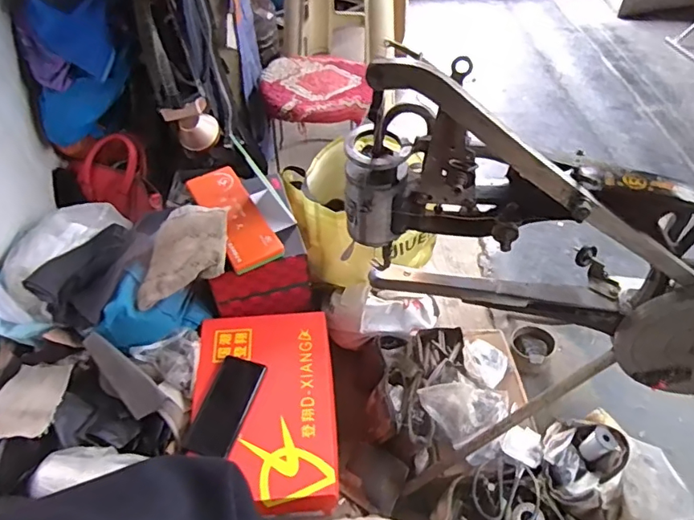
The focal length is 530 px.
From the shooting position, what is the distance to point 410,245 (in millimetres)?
882

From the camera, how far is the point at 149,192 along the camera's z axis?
99.5cm

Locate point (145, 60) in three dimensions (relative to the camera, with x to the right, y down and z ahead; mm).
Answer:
(-327, -324, 851)

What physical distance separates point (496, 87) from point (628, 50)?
44.9cm

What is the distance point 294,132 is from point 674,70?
1.067 meters

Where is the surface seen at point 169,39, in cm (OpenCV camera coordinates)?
(-27.9, -34.5, 82.1)

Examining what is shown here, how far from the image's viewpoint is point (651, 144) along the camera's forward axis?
1.290 metres

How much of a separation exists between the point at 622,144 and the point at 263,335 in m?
1.017

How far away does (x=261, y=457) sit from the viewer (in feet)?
2.396

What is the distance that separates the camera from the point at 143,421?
77.0 centimetres

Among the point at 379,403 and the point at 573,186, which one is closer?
the point at 573,186

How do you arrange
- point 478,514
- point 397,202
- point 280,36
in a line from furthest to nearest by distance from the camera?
point 280,36, point 478,514, point 397,202

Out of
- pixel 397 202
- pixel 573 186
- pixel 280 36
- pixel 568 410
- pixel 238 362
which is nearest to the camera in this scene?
pixel 573 186

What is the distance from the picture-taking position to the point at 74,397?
758 millimetres

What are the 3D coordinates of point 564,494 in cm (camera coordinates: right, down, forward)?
(30.6, 33.1, 74.1)

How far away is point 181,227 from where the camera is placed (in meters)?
0.806

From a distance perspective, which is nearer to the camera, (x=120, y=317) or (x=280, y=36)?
(x=120, y=317)

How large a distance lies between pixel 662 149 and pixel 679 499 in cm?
86.6

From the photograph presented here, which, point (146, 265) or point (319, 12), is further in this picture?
point (319, 12)

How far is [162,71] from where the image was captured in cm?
82.9

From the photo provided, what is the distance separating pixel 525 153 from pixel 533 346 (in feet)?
1.896

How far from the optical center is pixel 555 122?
1339 millimetres

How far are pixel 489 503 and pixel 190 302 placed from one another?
21.26 inches
